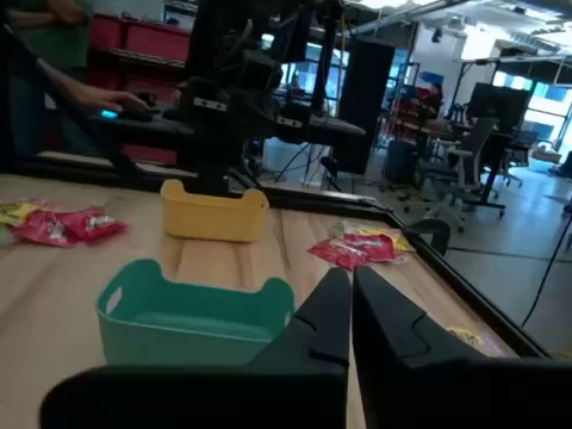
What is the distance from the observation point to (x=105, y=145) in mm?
688

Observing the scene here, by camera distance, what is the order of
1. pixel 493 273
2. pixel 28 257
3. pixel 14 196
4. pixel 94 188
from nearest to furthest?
1. pixel 28 257
2. pixel 14 196
3. pixel 94 188
4. pixel 493 273

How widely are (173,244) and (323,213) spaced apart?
0.338 metres

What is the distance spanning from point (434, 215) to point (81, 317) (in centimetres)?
403.1

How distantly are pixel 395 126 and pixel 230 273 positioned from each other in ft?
14.769

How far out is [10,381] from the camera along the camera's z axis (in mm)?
285

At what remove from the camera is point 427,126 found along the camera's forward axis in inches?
167.28

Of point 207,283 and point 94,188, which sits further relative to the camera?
point 94,188

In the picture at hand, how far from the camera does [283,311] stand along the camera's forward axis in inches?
14.29

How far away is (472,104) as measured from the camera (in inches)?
167.00

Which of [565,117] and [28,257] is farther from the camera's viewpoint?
[565,117]

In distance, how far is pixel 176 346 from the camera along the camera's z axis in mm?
280

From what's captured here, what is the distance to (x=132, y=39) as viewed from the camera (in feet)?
7.964

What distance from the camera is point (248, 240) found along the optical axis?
591 millimetres

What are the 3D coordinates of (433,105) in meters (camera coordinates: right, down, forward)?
(1.733, -1.281, 4.486)

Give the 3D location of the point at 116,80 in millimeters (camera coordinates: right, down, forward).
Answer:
(-1074, -849, 2493)

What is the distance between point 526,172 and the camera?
513.0 cm

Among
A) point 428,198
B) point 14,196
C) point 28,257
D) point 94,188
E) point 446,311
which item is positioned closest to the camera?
point 28,257

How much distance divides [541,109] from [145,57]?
4759 mm

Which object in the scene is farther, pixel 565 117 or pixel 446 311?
pixel 565 117

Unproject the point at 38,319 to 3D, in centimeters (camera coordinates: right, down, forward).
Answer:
(-22.1, 9.4, 35.2)

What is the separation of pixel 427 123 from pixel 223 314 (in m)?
4.441

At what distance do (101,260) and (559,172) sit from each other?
5.675m
